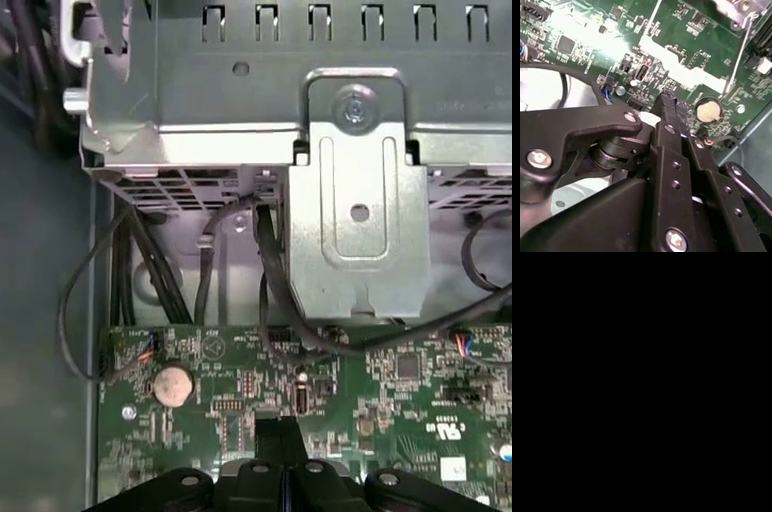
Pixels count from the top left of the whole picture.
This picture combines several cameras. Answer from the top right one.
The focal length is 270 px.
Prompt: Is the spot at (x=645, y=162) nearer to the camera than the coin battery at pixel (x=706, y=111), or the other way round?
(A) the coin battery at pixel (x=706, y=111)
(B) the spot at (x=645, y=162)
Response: B

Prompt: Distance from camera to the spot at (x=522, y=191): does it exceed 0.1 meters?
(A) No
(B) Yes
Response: A

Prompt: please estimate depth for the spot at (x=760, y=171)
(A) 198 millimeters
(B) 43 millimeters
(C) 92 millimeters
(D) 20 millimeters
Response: A

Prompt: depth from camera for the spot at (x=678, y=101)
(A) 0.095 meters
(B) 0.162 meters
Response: B

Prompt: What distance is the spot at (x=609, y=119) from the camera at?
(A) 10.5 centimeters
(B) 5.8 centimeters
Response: A

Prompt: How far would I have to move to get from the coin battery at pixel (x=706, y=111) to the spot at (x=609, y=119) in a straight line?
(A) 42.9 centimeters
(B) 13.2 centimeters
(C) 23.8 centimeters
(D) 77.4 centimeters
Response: B

